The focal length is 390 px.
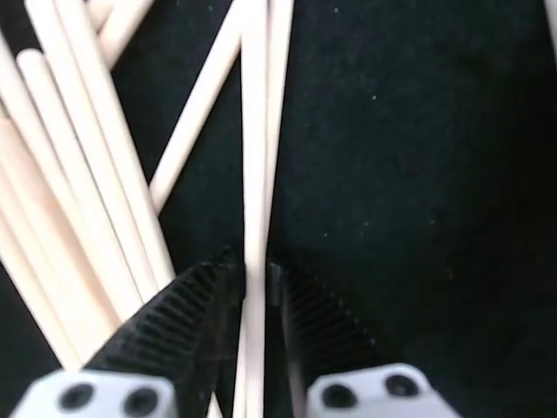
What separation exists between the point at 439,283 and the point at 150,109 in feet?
0.326

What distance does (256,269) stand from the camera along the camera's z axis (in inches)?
4.63

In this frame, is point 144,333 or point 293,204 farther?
point 293,204

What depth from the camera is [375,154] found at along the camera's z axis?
0.351ft

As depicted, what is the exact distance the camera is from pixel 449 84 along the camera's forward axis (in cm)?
9.9

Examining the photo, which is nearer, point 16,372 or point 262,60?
point 262,60

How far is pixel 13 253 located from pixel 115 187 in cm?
4.0

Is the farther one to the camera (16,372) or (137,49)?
(16,372)

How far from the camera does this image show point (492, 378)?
0.136 meters

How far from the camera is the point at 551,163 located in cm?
10.6

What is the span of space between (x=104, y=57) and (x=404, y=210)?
8.9 cm

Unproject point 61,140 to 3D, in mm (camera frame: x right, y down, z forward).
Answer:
(-56, -17, 105)

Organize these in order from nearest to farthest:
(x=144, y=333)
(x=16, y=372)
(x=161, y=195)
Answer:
(x=144, y=333)
(x=161, y=195)
(x=16, y=372)

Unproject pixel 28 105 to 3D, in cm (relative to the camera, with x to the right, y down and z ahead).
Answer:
(-6.3, -2.5, 10.2)

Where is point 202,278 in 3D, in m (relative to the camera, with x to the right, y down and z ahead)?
(-0.020, 0.021, 0.108)

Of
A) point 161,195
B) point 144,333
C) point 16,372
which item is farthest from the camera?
point 16,372

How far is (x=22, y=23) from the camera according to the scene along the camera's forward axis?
94 mm

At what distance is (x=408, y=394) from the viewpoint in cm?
7.5

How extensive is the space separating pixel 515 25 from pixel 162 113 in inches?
3.51

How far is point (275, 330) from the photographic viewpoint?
13.3cm

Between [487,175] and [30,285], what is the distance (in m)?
0.139

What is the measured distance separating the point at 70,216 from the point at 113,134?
0.096 feet

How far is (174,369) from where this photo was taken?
0.273 ft
